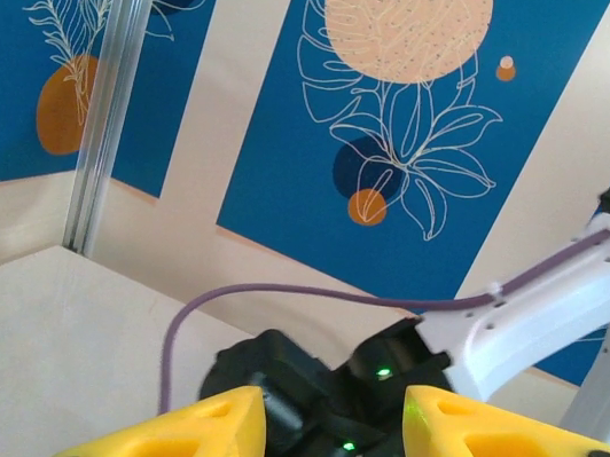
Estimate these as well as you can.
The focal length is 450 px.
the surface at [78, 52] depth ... 68.4cm.
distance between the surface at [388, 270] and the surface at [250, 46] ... 41.7cm.
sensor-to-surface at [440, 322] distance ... 32.3cm.
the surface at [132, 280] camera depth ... 85.0cm.
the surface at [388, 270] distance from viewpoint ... 73.7cm.
